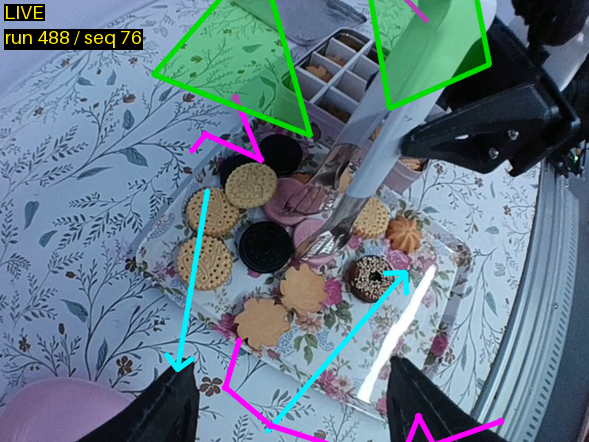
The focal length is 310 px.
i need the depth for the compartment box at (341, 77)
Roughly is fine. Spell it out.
thirty-four centimetres

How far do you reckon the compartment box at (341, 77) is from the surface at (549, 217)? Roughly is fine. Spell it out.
forty-two centimetres

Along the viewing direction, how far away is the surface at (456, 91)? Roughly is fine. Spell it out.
seventeen centimetres

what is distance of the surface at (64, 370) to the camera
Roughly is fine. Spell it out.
twenty centimetres

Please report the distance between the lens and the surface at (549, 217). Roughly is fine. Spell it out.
forty-one centimetres

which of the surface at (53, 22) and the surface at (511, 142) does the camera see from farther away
the surface at (53, 22)

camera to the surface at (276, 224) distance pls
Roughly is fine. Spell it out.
twenty-eight centimetres

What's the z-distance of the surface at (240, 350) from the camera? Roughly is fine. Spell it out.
twenty-five centimetres

